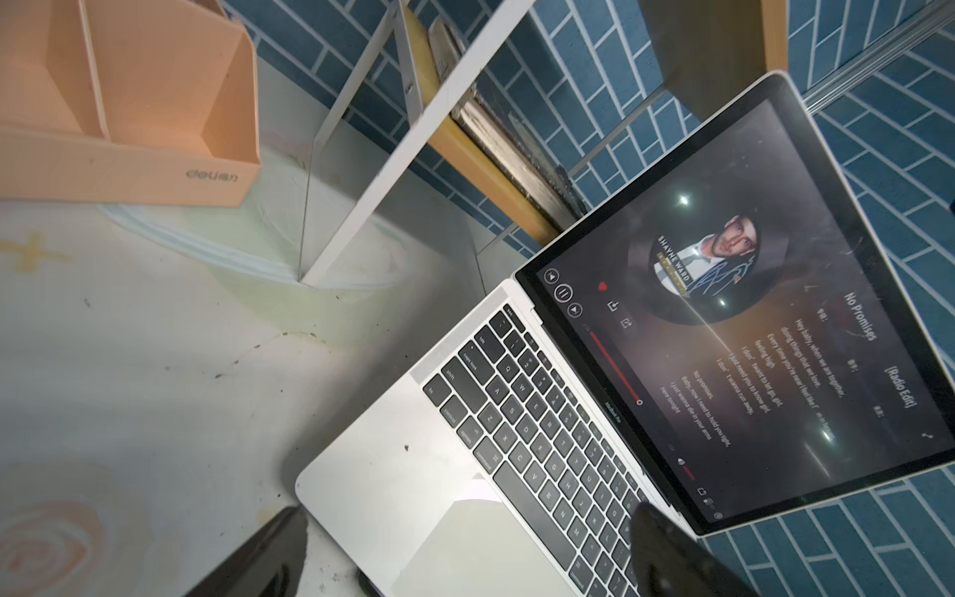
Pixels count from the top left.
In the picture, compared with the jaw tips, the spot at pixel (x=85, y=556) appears lower.
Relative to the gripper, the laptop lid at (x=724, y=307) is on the right.
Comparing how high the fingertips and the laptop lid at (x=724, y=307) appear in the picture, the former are lower.
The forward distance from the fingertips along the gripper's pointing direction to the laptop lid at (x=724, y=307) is 6.6 inches.
